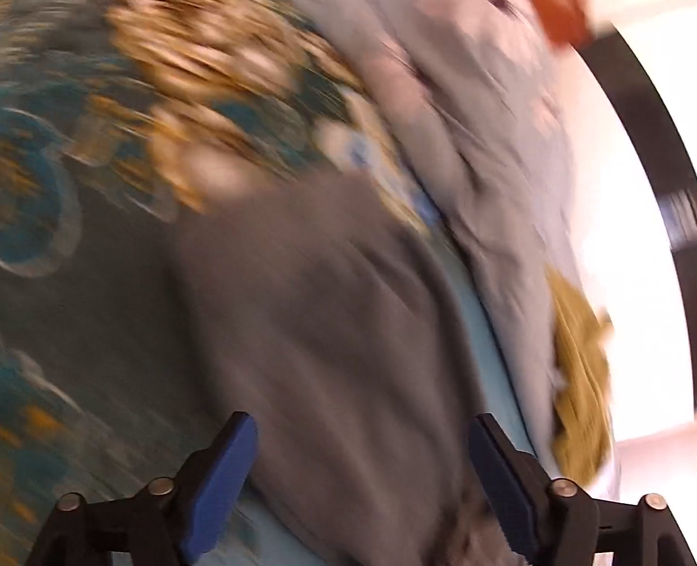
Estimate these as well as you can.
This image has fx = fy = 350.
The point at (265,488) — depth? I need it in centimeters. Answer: Approx. 14.2 cm.
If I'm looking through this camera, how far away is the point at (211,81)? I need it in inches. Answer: Approx. 8.5 in.
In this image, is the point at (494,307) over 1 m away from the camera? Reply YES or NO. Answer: NO.
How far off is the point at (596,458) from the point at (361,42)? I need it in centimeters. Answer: Approx. 73.2 cm.
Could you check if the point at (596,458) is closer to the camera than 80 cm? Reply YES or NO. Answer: YES.
